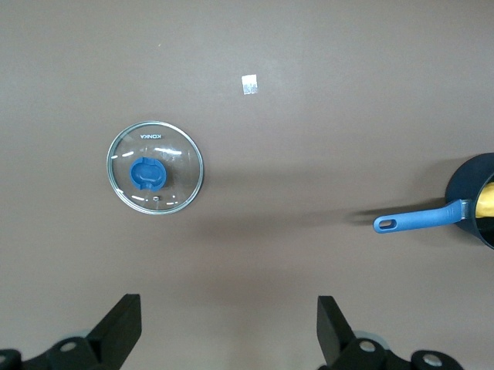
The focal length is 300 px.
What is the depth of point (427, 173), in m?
0.553
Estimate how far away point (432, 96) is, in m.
0.521
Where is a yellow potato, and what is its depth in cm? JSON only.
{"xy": [482, 208], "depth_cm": 50.7}
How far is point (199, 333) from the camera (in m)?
0.626
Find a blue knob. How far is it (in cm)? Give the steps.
Position in the image: (148, 173)
Edge pixels: (130, 174), (166, 174)
Size in the image = 166 - 130 = 36 px
Actual size ≈ 6.2 cm
Distance from the camera = focal length · actual size / size in the image = 300 · 6.2 / 36 = 51.7 cm
